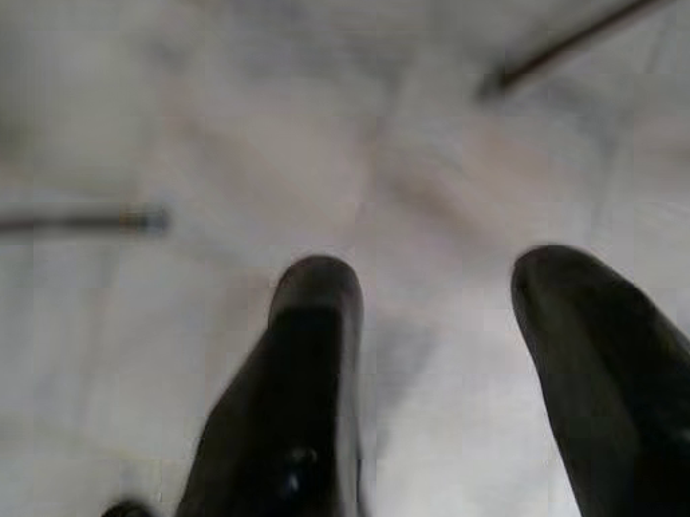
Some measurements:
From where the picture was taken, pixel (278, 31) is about seventy-eight centimetres away.
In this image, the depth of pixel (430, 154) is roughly sixty-five centimetres.
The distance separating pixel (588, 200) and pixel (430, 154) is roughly twenty centimetres.
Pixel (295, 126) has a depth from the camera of seventy-two centimetres.
